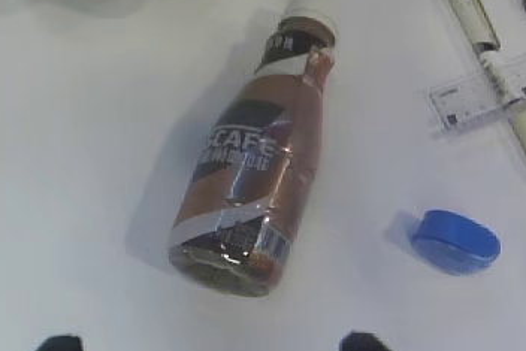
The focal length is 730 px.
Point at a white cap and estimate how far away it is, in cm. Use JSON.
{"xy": [308, 5], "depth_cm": 39.9}
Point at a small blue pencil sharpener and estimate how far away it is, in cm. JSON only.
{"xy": [460, 247], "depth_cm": 36.9}
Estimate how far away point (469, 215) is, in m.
0.413
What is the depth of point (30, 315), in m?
0.375
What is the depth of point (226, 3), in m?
0.438
